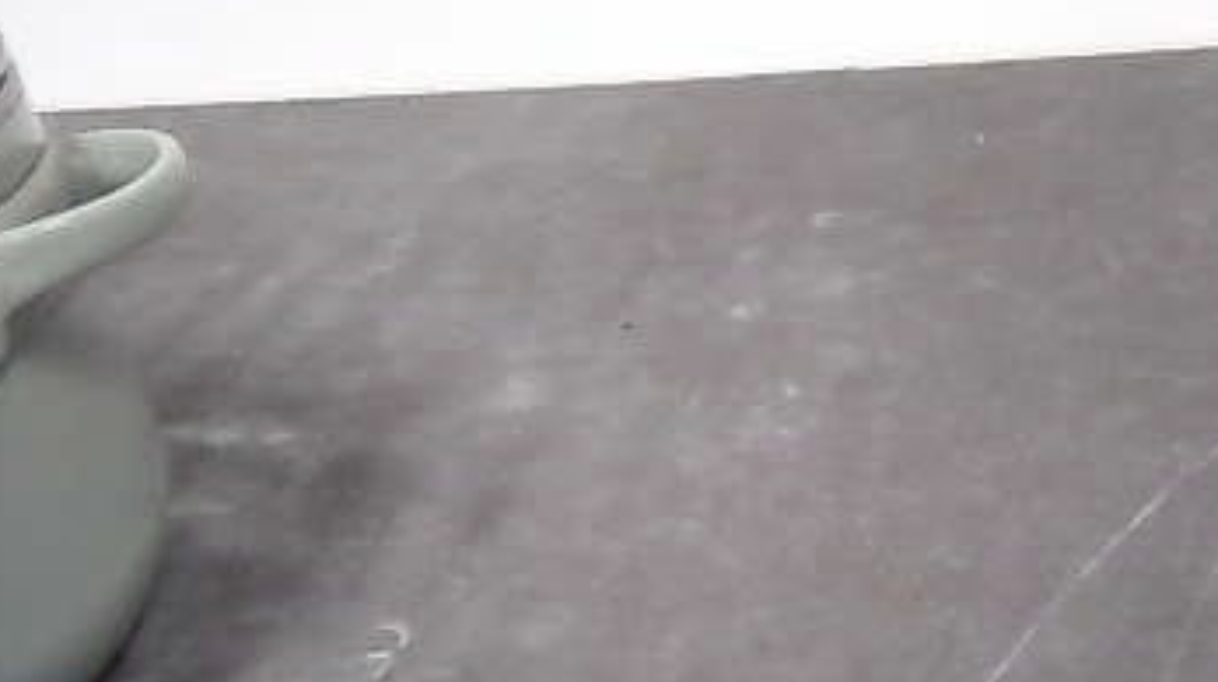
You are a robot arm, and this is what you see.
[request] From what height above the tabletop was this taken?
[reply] around 22 cm
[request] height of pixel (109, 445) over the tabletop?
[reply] around 6 cm
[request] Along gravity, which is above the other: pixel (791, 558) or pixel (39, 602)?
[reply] pixel (39, 602)
